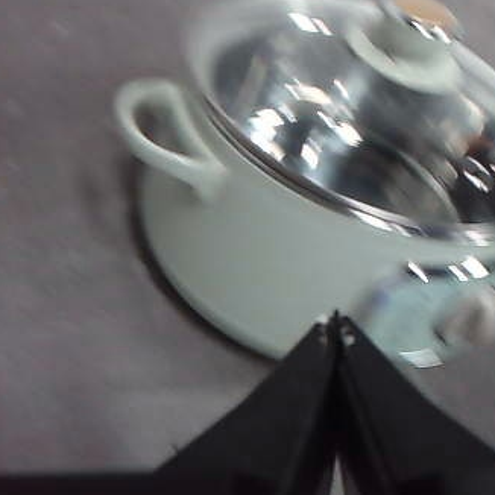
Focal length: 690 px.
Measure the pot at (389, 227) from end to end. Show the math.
True size ≈ 24.5 cm
Edge pixels: (194, 20), (486, 340)
Size in the image = √((486 - 194)² + (340 - 20)²) = 433 px
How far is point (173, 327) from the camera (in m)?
0.412
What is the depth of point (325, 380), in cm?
10.8
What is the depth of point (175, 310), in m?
0.421
